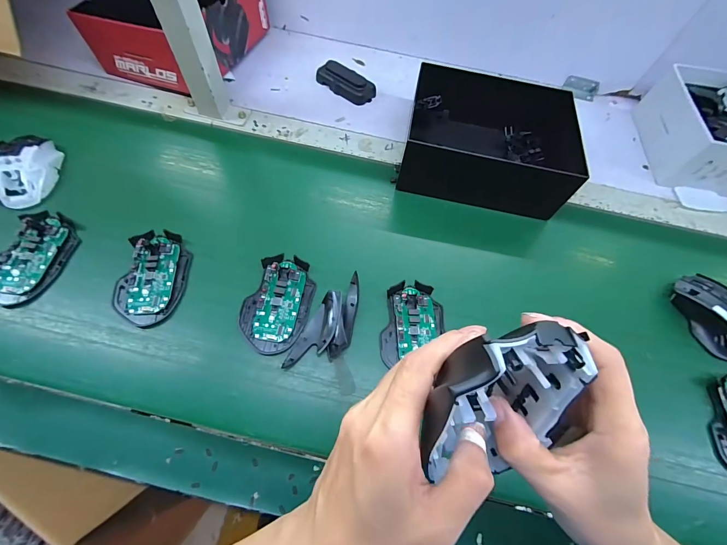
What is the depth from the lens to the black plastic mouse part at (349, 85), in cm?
54.9
